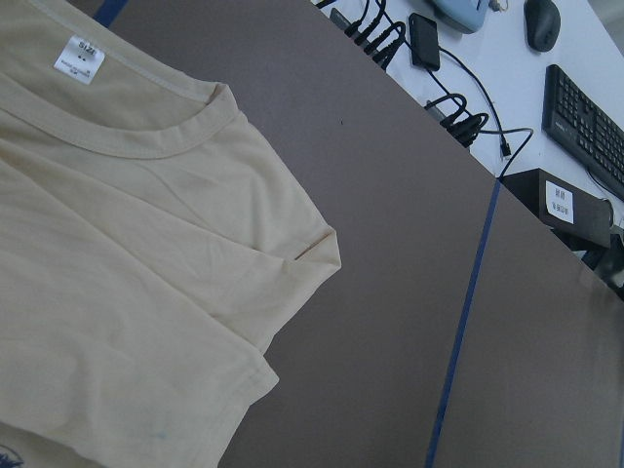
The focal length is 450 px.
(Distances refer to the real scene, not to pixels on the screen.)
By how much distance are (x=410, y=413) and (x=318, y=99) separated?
11.24 inches

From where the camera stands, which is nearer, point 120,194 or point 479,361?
point 120,194

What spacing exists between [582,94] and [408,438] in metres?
0.79

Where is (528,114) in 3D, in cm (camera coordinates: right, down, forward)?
(37.3, -21.0, 78.1)

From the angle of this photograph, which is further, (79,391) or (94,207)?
(94,207)

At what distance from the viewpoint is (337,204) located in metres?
0.38

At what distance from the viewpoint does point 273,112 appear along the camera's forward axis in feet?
1.16

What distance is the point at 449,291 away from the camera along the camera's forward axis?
17.78 inches

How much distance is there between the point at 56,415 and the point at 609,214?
85.0 centimetres

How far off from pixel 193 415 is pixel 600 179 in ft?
3.07

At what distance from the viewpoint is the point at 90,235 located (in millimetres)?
264

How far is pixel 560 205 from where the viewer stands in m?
0.68

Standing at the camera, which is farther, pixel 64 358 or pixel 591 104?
pixel 591 104

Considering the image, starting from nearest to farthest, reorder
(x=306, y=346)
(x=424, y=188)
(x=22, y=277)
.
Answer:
(x=22, y=277), (x=306, y=346), (x=424, y=188)

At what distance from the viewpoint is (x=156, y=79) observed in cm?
30.0

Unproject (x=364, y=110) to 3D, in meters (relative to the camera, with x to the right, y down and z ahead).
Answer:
(0.047, -0.114, 0.410)

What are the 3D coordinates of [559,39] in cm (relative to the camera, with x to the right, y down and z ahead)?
(49.3, -39.4, 90.2)

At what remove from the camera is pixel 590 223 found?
726 mm

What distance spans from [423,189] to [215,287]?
23.7cm

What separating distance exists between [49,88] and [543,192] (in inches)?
24.51

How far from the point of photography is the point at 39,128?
25.7 cm

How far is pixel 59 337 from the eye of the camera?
0.803 feet

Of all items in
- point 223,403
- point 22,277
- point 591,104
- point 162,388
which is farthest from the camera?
point 591,104
